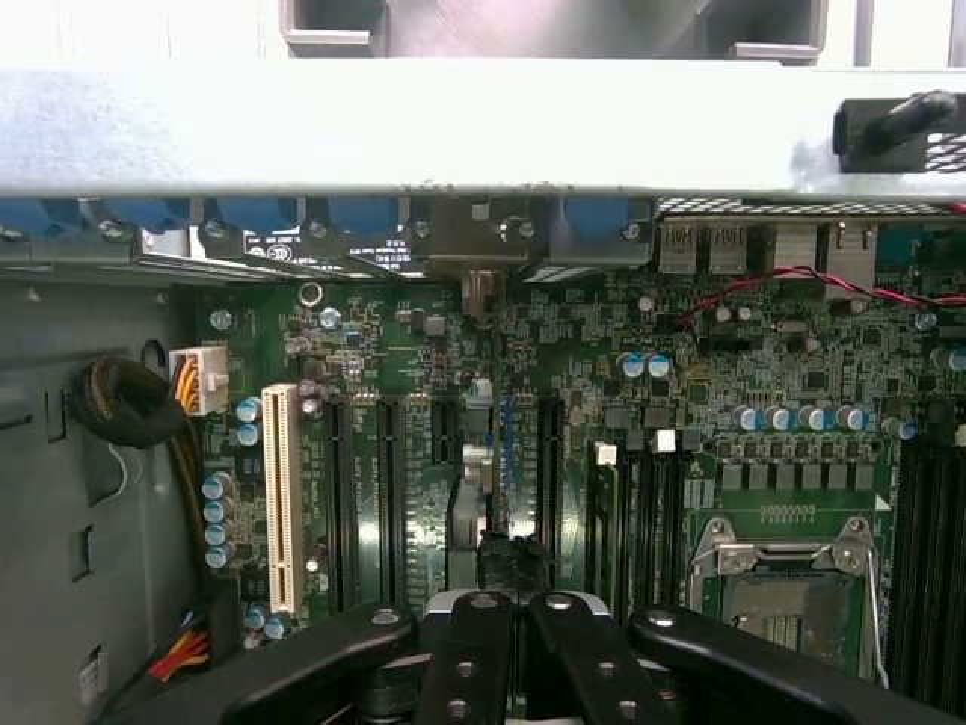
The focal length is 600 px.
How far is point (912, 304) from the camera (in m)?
0.224
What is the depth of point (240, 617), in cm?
23.1
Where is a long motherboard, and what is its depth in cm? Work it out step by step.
Location: (705, 459)
Edge pixels: (201, 422), (902, 458)
Size in the image = sqrt((902 - 201)^2 + (458 - 422)^2) = 702 px
Actual size: about 27.5 cm
Distance from the camera = focal length * actual size / size in the image = 600 * 27.5 / 702 = 23.5 cm
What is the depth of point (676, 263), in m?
0.210
